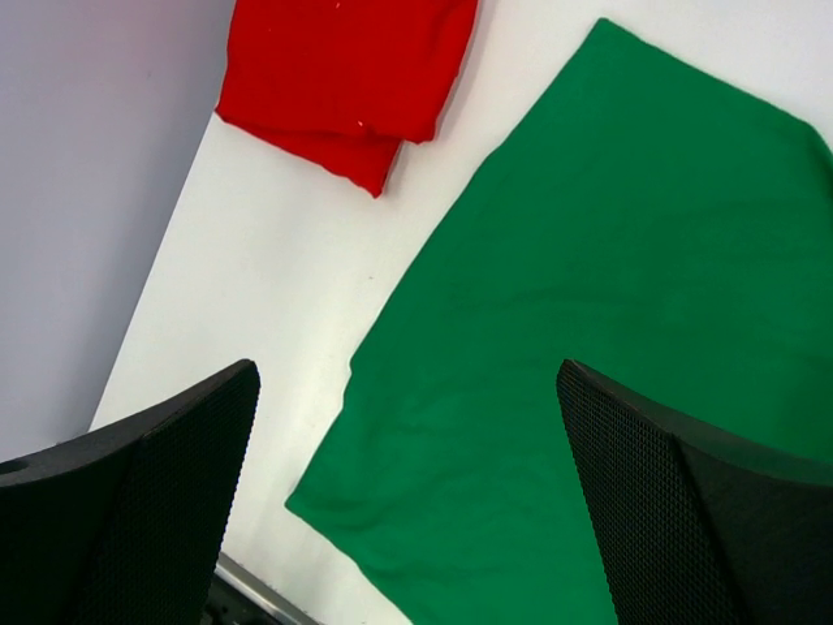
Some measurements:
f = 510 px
Compared with the jaws, the green cloth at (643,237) is off to the right.
Depth-wise, along the approach, the green cloth lies in front of the fingers by 198 mm.
